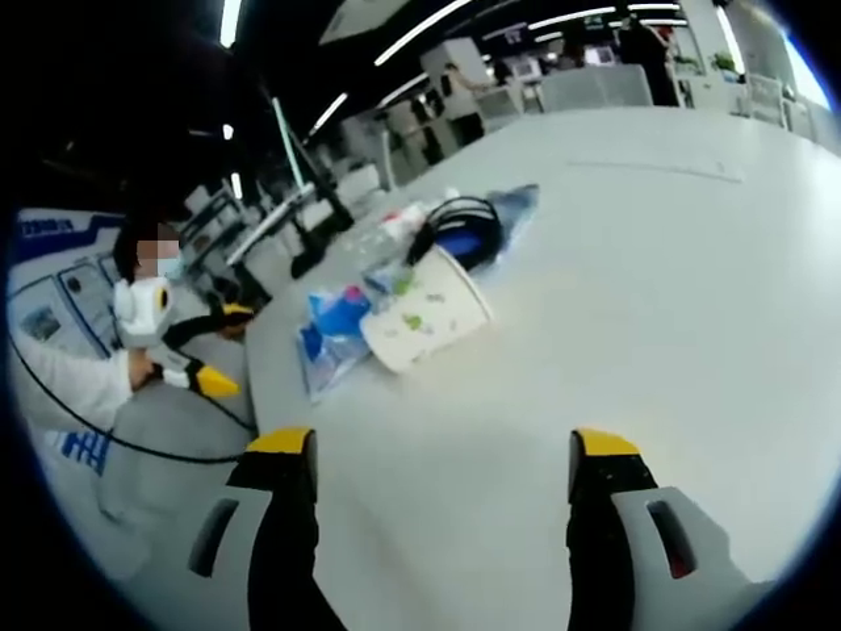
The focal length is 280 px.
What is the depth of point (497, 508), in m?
0.12
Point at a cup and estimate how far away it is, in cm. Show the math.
Position in the image: (436, 308)
Edges: (383, 362), (468, 277)
Apparent size = sqrt((468 - 383)**2 + (362 - 277)**2) = 120 px
Actual size ~ 8.2 cm
Distance = focal length * actual size / apparent size = 280 * 8.2 / 120 = 19.1 cm
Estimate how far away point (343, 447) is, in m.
0.19
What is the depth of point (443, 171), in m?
0.64
